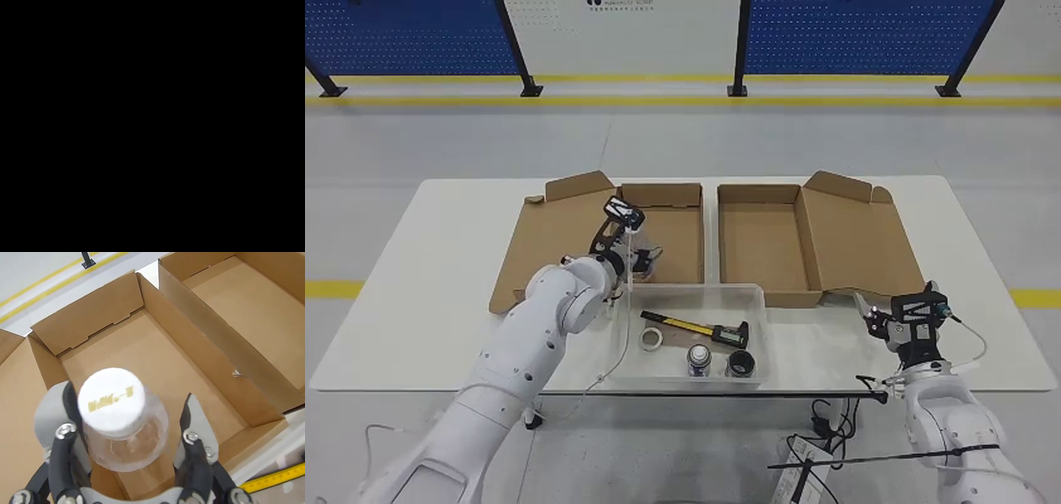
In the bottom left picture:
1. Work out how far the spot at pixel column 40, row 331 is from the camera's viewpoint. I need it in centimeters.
Looks like 26 centimeters.
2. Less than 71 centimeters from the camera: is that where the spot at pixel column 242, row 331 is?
Yep.
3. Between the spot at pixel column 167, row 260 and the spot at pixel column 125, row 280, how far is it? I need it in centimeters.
roughly 9 centimeters
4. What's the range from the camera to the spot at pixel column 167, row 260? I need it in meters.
About 0.31 meters.
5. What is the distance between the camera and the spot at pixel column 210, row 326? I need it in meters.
It's 0.27 meters away.
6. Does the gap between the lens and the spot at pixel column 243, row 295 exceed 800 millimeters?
Nope.
